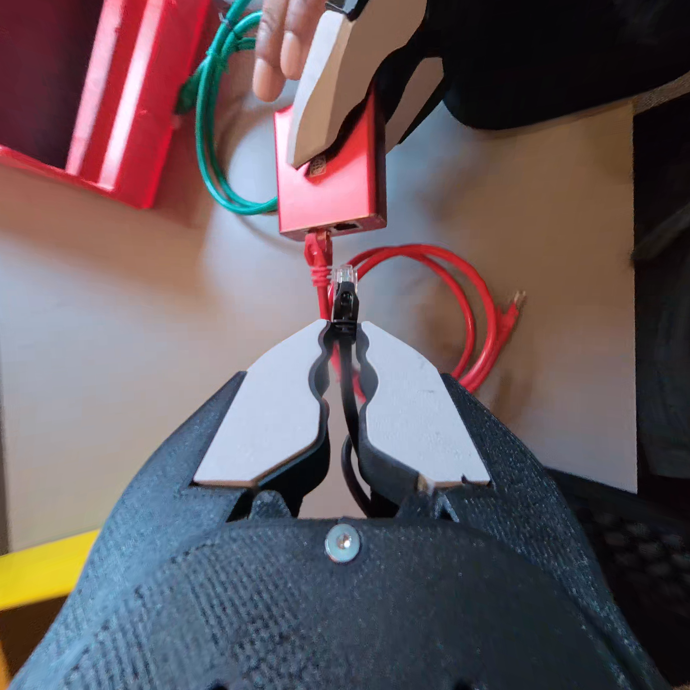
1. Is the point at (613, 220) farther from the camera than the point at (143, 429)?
no
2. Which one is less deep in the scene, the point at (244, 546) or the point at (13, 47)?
the point at (244, 546)
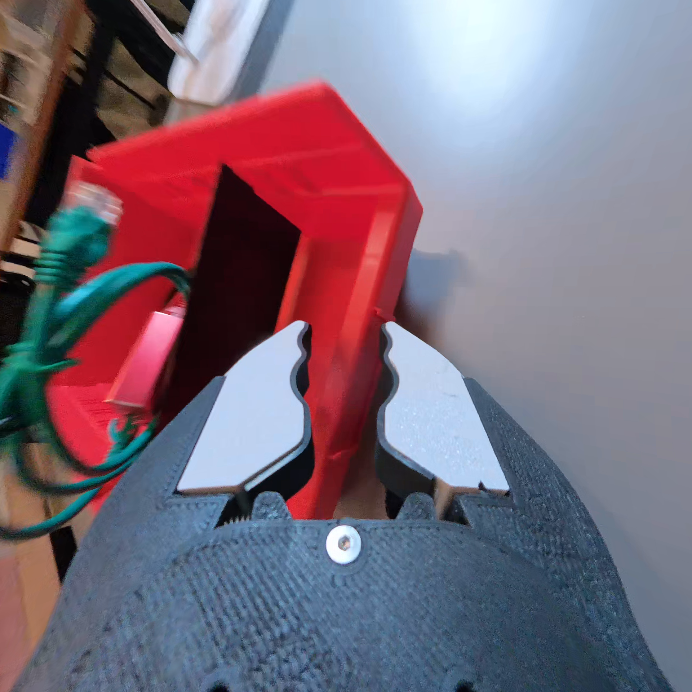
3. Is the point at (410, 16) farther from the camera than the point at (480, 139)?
yes
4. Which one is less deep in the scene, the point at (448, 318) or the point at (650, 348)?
the point at (650, 348)
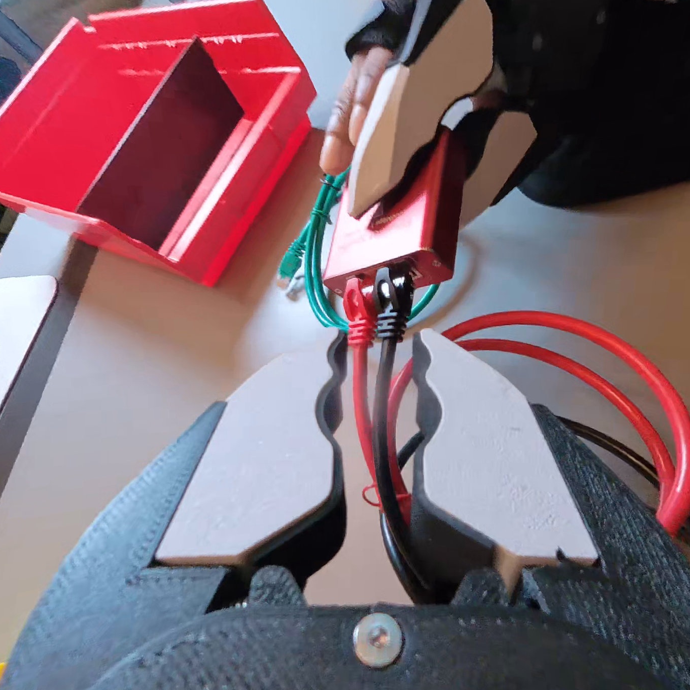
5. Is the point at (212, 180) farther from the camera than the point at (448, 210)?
yes
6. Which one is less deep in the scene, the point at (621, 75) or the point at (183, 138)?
the point at (621, 75)
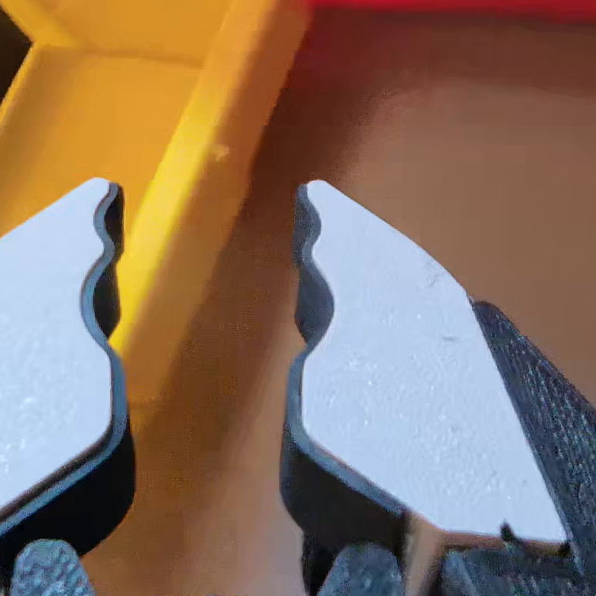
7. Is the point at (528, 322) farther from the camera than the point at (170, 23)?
no
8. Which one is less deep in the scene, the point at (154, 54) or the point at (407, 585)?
the point at (407, 585)
